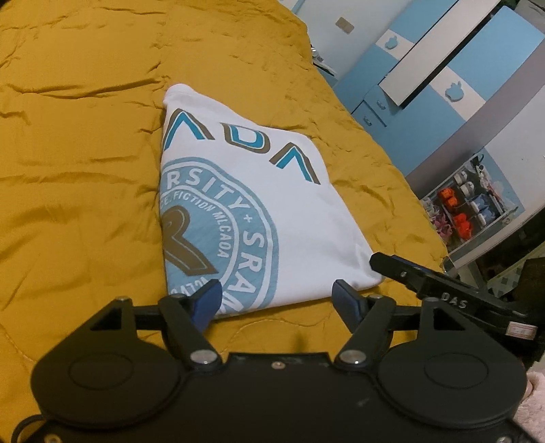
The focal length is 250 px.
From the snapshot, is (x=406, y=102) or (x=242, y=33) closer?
(x=242, y=33)

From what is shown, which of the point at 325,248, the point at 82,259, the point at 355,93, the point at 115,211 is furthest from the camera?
the point at 355,93

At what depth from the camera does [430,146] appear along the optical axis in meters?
1.28

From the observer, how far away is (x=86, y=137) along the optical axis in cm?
20.2

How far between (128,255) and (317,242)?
0.610 feet

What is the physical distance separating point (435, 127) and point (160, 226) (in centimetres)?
158.1

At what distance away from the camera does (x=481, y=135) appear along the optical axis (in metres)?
1.21

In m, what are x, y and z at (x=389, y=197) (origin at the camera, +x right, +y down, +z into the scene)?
(0.237, -0.056, 0.514)

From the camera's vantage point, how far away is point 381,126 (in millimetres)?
1567

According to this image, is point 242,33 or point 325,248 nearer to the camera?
point 325,248

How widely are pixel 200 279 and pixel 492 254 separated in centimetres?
406.6

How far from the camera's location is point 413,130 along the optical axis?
136.7 centimetres

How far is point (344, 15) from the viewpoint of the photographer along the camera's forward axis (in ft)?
4.50

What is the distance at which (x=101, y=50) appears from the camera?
299 millimetres

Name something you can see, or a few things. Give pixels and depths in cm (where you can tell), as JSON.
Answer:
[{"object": "white T-shirt", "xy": [259, 204]}, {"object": "mustard bedspread", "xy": [75, 177], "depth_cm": 17.1}]

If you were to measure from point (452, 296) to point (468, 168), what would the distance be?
1.62 metres

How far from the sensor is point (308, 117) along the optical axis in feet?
1.77

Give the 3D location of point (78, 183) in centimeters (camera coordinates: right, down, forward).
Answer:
(-17.8, -3.6, 17.1)
